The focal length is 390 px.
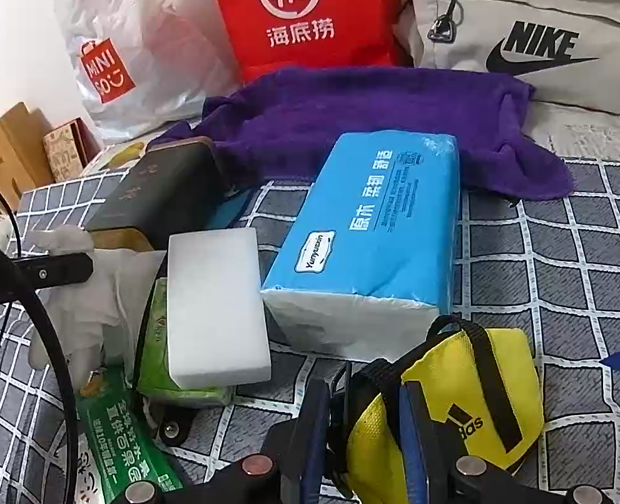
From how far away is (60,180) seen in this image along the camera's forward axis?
89.2 centimetres

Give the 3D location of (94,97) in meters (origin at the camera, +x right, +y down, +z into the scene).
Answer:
(-0.347, -0.250, 0.508)

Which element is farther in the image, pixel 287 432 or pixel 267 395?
pixel 267 395

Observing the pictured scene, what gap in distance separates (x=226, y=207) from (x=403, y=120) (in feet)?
0.66

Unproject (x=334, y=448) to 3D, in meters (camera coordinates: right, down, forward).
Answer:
(0.006, 0.061, 0.108)

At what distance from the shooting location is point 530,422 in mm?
126

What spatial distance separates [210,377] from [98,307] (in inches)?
3.79

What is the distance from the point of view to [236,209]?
1.114 feet

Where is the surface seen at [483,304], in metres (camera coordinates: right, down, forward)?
(0.102, 0.030, 0.209)

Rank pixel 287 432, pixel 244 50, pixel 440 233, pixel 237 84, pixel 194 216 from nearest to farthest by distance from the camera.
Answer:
pixel 287 432 < pixel 440 233 < pixel 194 216 < pixel 244 50 < pixel 237 84

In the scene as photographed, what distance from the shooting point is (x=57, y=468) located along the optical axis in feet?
0.61

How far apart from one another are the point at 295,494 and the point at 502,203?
0.26 metres

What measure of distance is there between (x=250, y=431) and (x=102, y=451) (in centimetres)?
10.1

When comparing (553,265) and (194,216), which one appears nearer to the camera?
(553,265)

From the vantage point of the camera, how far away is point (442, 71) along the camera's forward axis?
40.5cm

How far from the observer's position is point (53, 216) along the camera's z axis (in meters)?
0.45

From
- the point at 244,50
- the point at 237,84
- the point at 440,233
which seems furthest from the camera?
the point at 237,84

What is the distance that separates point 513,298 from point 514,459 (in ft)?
0.37

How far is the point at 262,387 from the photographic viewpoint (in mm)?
204

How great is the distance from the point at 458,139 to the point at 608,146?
6.66 inches

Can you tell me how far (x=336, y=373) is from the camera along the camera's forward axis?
0.20 metres

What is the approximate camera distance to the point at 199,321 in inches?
7.27

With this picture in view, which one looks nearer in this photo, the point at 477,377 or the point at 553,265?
the point at 477,377
